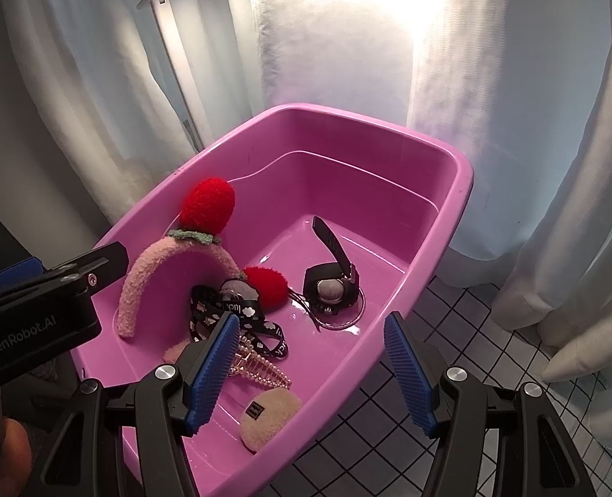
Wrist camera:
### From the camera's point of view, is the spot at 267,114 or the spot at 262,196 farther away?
spot at 262,196

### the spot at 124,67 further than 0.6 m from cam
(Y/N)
N

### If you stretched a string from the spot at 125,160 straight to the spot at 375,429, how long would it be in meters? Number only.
0.627

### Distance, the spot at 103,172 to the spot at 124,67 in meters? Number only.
0.190

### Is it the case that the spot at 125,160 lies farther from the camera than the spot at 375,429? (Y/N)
Y

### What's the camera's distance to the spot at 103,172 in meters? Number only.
0.390

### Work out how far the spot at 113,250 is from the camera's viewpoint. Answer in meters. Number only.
0.115

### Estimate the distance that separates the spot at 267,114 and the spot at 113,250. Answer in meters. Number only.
0.259

